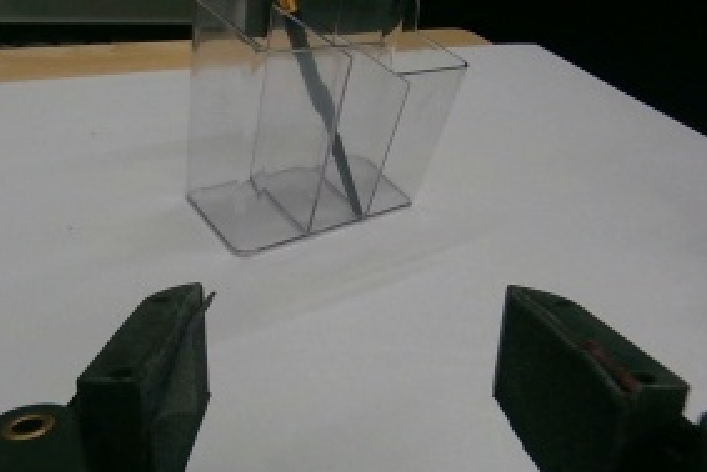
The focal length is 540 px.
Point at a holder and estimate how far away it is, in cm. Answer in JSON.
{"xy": [323, 83], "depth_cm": 22.1}
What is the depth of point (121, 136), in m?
0.33
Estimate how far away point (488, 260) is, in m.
0.30
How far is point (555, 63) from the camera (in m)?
0.59
